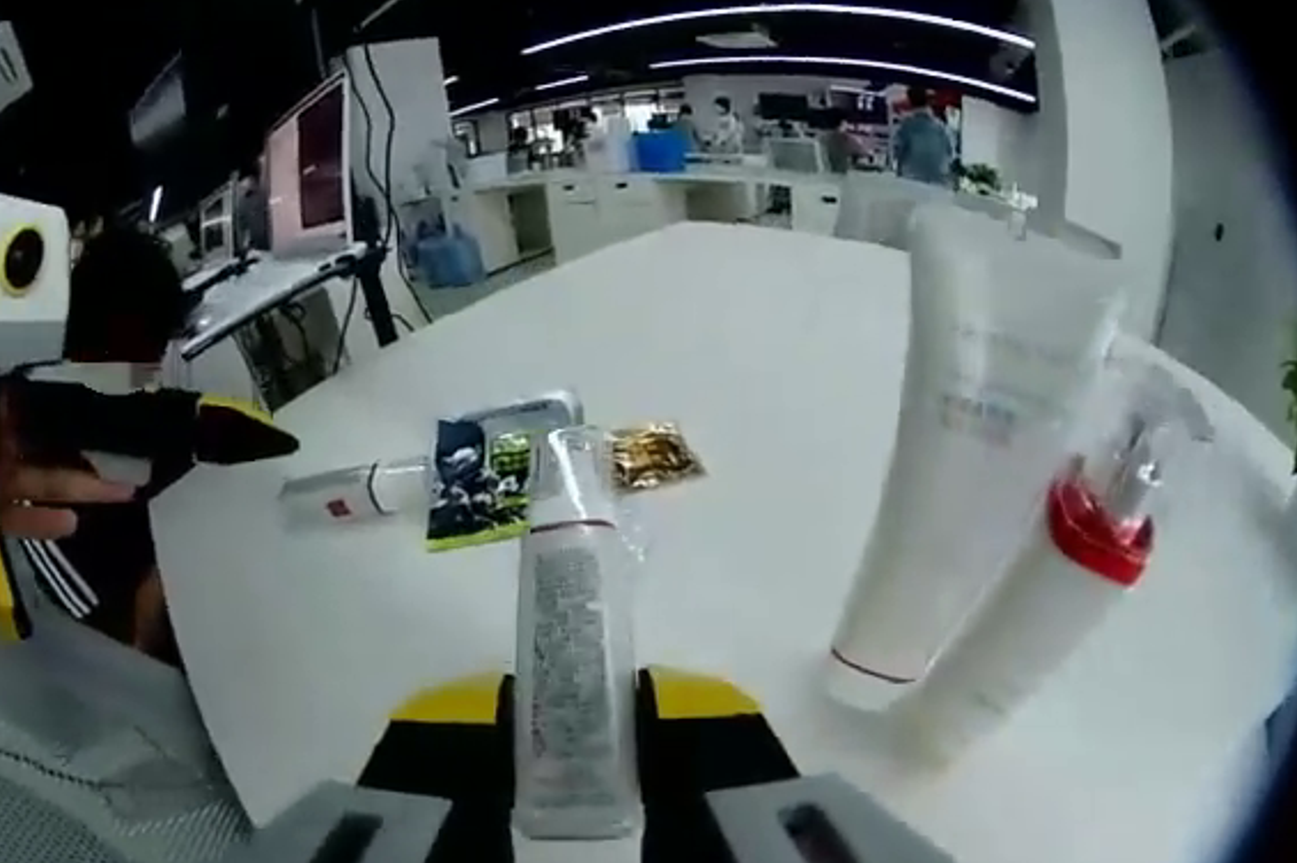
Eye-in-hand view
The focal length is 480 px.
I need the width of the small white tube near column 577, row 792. about 27 mm
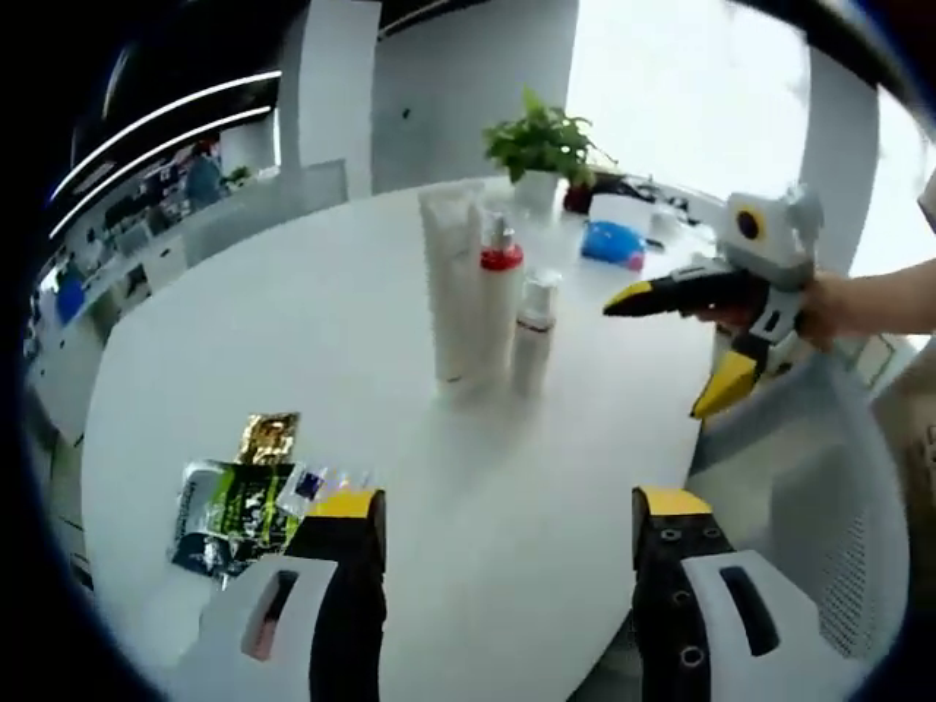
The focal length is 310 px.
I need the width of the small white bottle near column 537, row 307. about 29 mm
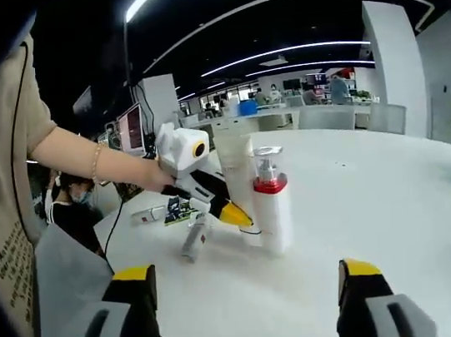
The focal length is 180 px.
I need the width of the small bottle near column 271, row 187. about 47 mm
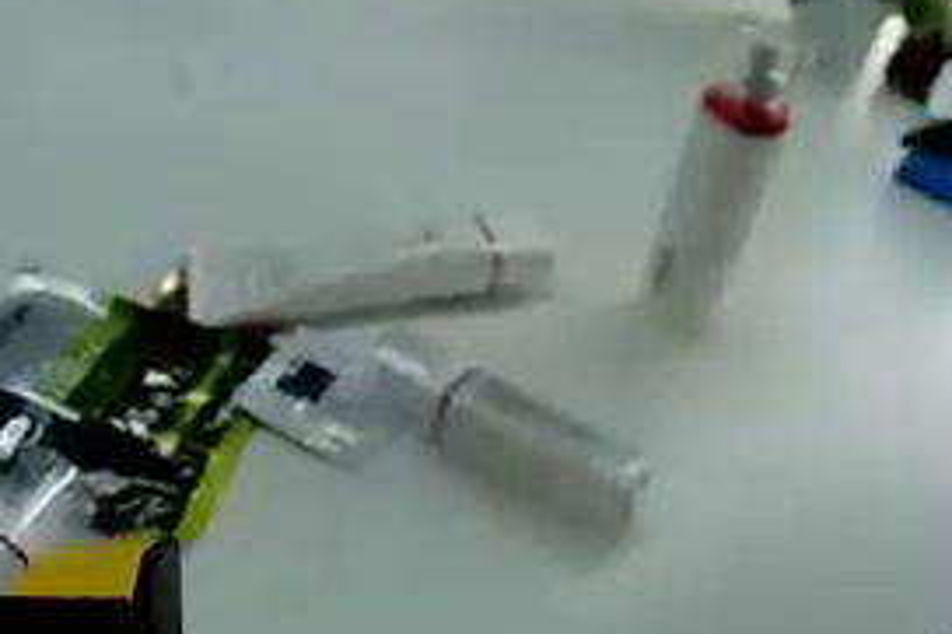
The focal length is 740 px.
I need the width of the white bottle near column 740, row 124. about 45 mm
